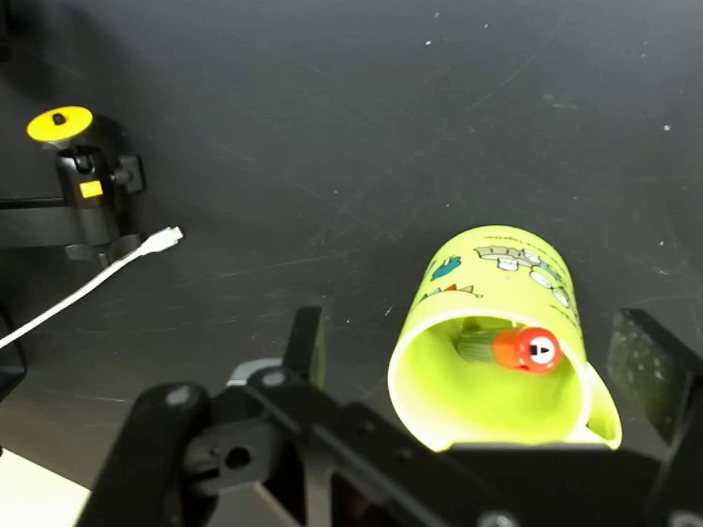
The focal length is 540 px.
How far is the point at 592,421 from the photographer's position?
0.895ft

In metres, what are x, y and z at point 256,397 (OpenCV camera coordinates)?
(-0.019, 0.027, 0.111)

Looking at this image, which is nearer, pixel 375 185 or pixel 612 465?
pixel 612 465

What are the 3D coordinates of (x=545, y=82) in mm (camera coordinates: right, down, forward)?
(94, -88, 257)

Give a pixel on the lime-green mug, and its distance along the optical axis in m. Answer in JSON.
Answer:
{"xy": [477, 391], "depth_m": 0.285}

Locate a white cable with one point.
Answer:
[75,295]

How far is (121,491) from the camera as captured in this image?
0.084 m

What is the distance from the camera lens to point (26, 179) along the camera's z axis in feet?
1.235

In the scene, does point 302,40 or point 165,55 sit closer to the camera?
point 302,40

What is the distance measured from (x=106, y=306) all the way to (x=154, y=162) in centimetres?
13.2

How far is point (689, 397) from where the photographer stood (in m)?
0.120

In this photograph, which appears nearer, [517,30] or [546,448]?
[546,448]

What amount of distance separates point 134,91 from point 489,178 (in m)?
0.214

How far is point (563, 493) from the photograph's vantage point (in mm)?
84

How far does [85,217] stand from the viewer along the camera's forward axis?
1.080ft

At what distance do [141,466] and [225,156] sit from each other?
0.847 ft

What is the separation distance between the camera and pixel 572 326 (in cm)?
22.7

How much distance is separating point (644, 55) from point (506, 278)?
121mm

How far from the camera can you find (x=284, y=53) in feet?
0.945

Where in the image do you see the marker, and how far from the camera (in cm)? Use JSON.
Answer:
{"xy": [521, 350], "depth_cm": 20.5}
